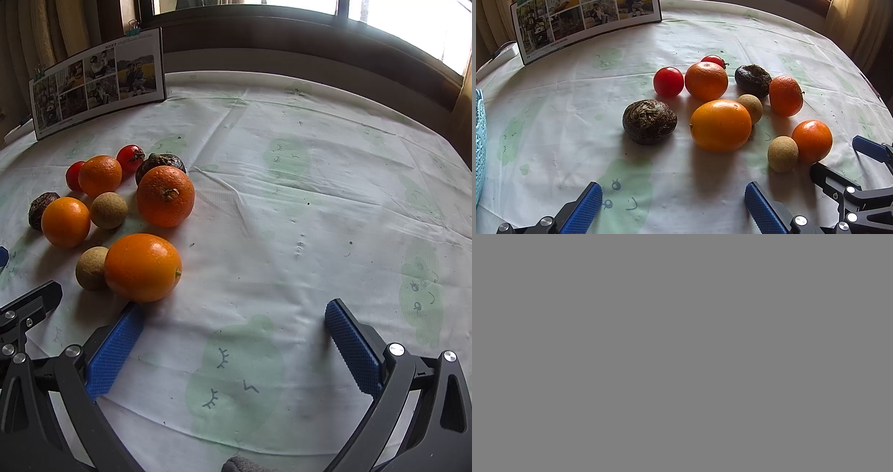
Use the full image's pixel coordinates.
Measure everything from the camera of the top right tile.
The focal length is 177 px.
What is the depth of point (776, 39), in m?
0.266
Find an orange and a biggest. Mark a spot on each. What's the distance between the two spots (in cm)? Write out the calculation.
Orange: at (812, 141), depth ≈ 10.2 cm
Biggest: at (720, 125), depth ≈ 11.0 cm
Gap in the image plane ≈ 7.6 cm
Depth gap = 11.0 - 10.2 = 0.8 cm
Total distance = √(gap in the image plane² + depth gap²) = √(7.6² + 0.8²) = 7.6 cm
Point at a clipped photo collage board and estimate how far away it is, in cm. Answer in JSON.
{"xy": [586, 9], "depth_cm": 23.3}
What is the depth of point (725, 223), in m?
0.100
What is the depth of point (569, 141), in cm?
13.6
